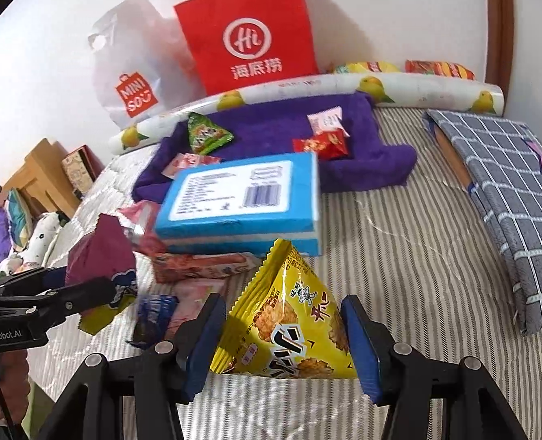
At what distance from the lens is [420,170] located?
10.85 inches

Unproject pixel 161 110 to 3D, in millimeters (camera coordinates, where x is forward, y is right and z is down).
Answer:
(455, -230, -231)

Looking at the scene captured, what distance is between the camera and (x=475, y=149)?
223 millimetres

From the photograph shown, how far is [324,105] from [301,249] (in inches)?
11.03

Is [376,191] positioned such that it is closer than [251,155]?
Yes

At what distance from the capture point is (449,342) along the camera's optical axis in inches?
5.68

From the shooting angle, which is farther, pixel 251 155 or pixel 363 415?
pixel 251 155

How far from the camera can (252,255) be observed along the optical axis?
0.712ft

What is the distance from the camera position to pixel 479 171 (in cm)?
19.9

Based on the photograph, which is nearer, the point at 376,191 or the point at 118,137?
the point at 376,191

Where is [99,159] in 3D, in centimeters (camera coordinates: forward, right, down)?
(74.5, -62.9, -23.2)

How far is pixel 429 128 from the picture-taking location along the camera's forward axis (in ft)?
1.06

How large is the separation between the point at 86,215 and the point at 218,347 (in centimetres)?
45.6

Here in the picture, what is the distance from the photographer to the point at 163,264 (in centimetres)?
23.2

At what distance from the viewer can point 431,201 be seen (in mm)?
240

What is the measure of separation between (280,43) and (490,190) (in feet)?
1.30

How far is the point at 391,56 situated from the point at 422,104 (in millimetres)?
182
